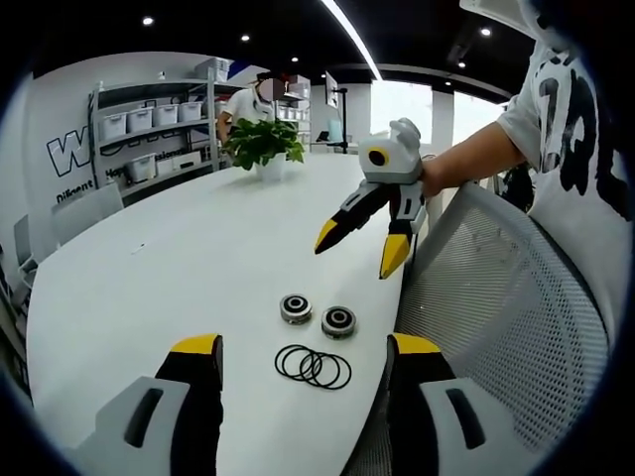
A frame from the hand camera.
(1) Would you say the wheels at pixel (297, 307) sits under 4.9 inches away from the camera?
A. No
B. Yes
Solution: A.
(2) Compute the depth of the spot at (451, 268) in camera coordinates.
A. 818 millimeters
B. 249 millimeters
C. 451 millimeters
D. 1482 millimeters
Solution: B.
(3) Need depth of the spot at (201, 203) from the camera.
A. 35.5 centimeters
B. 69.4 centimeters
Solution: B.
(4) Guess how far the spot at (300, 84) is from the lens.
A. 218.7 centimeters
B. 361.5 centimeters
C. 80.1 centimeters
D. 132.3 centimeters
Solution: B.
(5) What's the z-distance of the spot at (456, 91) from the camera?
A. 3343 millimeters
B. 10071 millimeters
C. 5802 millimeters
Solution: A.
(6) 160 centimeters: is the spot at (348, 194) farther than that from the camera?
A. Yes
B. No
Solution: B.
